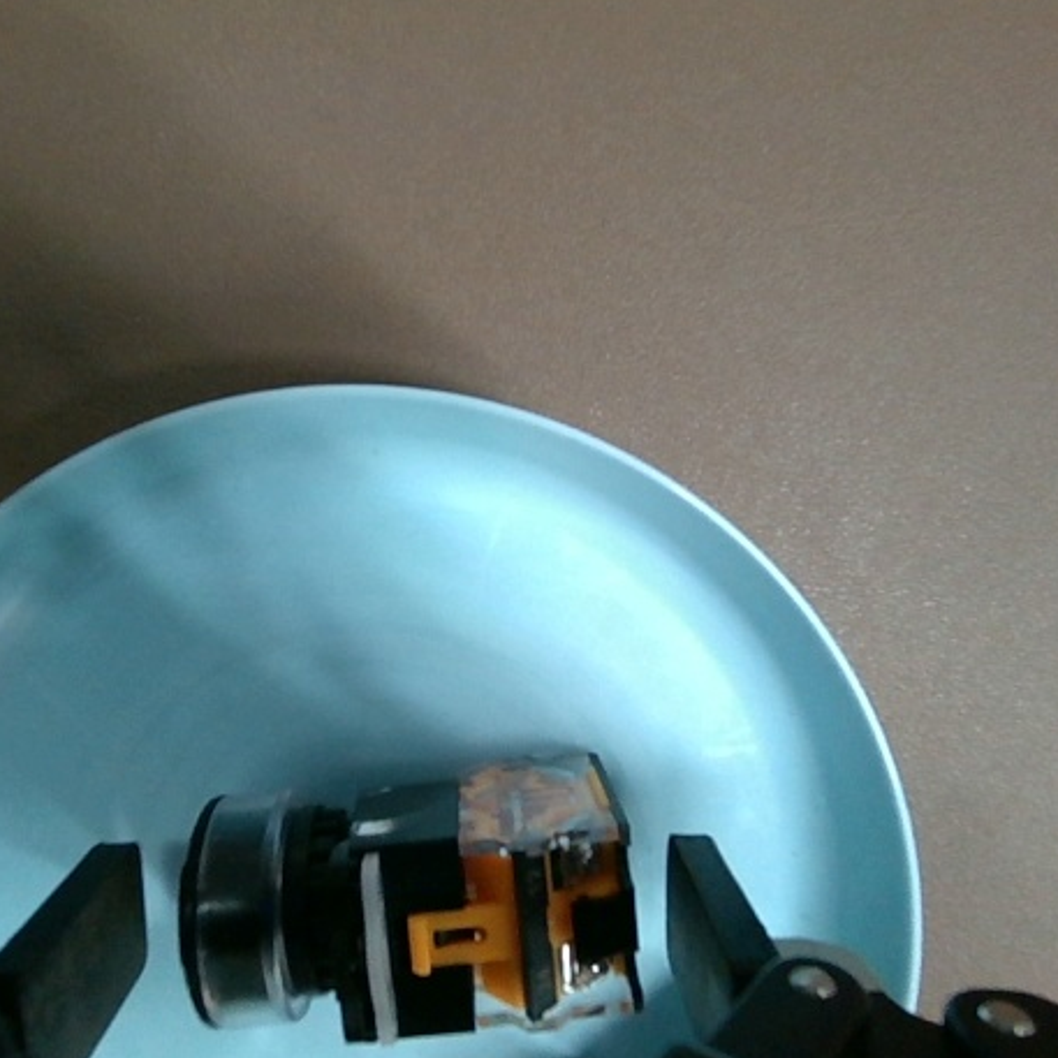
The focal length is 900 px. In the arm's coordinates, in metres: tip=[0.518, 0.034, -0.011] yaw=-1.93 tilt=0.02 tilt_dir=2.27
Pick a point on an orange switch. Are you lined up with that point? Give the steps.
Orange switch: pixel (459, 906)
Going straight down, the gripper lands at: (409, 861)
Offset right in the picture ≈ 0.010 m
Offset up in the picture ≈ 0.011 m, ignoring height (the point only appears below the landing spot because of the viewpoint)
Picture right, in the arm's axes = (cos(yaw), sin(yaw)) = (cos(-1.93), sin(-1.93)) = (-0.352, -0.936)
Picture up, in the arm's axes = (-sin(yaw), cos(yaw)) = (0.936, -0.352)
Move = offset right * picture right + offset up * picture up = 0.010 * (-0.352, -0.936) + 0.011 * (0.936, -0.352) = (0.007, -0.013) m
Goal = tip + move = (0.518, 0.034) + (0.007, -0.013) = (0.525, 0.021) m
Length of the move = sqrt(0.007^2 + (-0.013)^2) = 0.015 m
Lined up (within 0.02 m)? 0.015 < 0.02, so yes
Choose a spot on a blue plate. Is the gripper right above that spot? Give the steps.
Blue plate: pixel (369, 582)
Going straight down, the gripper lands at: (409, 861)
Offset right in the picture ≈ -0.005 m
Offset up in the picture ≈ 0.053 m
Picture right, in the arm's axes = (cos(yaw), sin(yaw)) = (cos(-1.93), sin(-1.93)) = (-0.352, -0.936)
Picture up, in the arm's axes = (-sin(yaw), cos(yaw)) = (0.936, -0.352)
Move = offset right * picture right + offset up * picture up = -0.005 * (-0.352, -0.936) + 0.053 * (0.936, -0.352) = (0.051, -0.014) m
Goal = tip + move = (0.518, 0.034) + (0.051, -0.014) = (0.569, 0.020) m
Length of the move = sqrt(0.051^2 + (-0.014)^2) = 0.053 m
Lined up (within 0.02 m)? 0.053 >= 0.02, so no
